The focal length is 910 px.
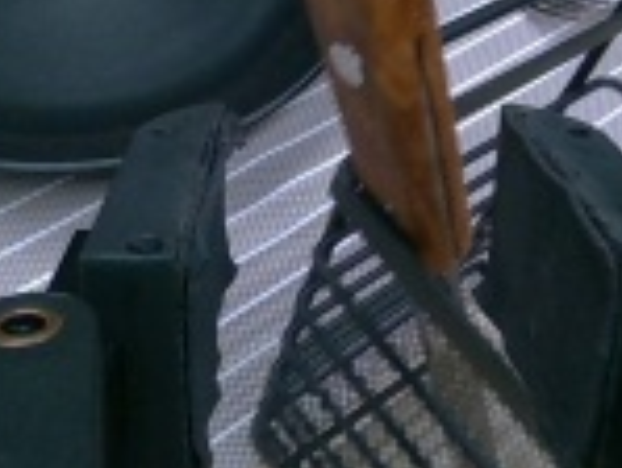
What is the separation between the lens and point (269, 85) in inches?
10.75

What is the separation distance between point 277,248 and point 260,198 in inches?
0.70

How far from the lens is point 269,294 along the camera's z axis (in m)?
0.263

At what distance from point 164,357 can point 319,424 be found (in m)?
0.165

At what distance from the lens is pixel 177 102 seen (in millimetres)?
278

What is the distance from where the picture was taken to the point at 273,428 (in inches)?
8.97

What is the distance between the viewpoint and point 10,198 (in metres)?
0.263

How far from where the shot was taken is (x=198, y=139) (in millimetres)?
96

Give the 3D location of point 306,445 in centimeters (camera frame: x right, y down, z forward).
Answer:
(-0.1, 5.1, 22.8)

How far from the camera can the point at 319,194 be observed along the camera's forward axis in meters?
0.283

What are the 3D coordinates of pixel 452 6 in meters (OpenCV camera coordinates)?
(0.053, -0.085, 0.334)

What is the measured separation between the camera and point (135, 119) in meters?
0.269

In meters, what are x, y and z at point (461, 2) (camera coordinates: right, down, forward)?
(0.056, -0.087, 0.336)

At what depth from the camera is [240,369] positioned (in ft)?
0.821
